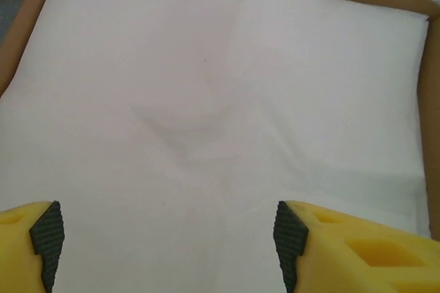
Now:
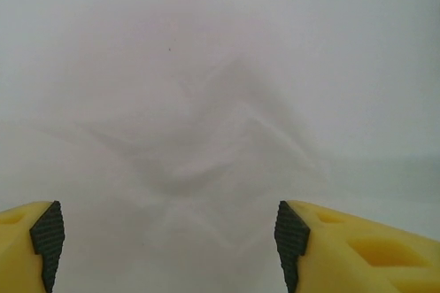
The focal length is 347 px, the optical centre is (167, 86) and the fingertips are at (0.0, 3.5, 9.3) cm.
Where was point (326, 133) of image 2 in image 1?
[312, 144]
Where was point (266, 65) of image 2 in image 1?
[276, 85]
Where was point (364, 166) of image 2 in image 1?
[337, 174]
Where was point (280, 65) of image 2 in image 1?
[286, 88]
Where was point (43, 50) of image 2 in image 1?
[107, 42]
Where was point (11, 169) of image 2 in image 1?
[70, 130]
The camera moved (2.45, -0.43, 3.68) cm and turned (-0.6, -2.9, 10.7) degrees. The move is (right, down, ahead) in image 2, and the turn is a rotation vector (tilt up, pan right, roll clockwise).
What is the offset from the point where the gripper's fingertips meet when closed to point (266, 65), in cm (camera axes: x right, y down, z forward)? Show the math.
Same point in image 1: (276, 85)
Lens distortion: small
Without the rotation = (276, 85) rotated by (0.6, 2.9, -10.7) degrees = (293, 59)
Disparity in x = 293 - 266 = 27 px
Pixels from centre = 293 - 167 = 126 px
Depth = (focal length · move right - pixels from centre · move ahead) / disparity = (347 · 2.45 - 126 · 3.68) / 27 = (850.15 - 463.68) / 27 = 386.47 / 27 = 14.3 cm
Right of the camera = (x - centre x) · depth / focal length = (266 - 167) · 14.3 / 347 = 4.1 cm
Down from the camera = (y - centre y) · depth / focal length = (65 - 86) · 14.3 / 347 = -0.9 cm
Offset = (right, down, depth) - fingertips = (4.1, -0.9, 14.3) - (0.0, 3.5, 9.3) = (4.1, -4.4, 5.0) cm
Between the fingers? no
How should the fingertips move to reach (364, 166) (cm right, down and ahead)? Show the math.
Same point in image 1: (337, 174)
Lens distortion: small
Without the rotation = (337, 174) rotated by (0.6, 2.9, -10.7) degrees = (372, 137)
Disparity in y = 137 - 166 = -29 px
Pixels from centre = 137 - 86 = 51 px
Depth = (focal length · move down - pixels from centre · move ahead) / disparity = (347 · (-0.43) - 51 · 3.68) / (-29) = (-149.21 - 187.68) / (-29) = -336.89 / (-29) = 11.6 cm
Right of the camera = (x - centre x) · depth / focal length = (364 - 167) · 11.6 / 347 = 6.6 cm
Down from the camera = (y - centre y) · depth / focal length = (166 - 86) · 11.6 / 347 = 2.7 cm
Offset = (right, down, depth) - fingertips = (6.6, 2.7, 11.6) - (0.0, 3.5, 9.3) = (6.6, -0.8, 2.3) cm
Between the fingers? no
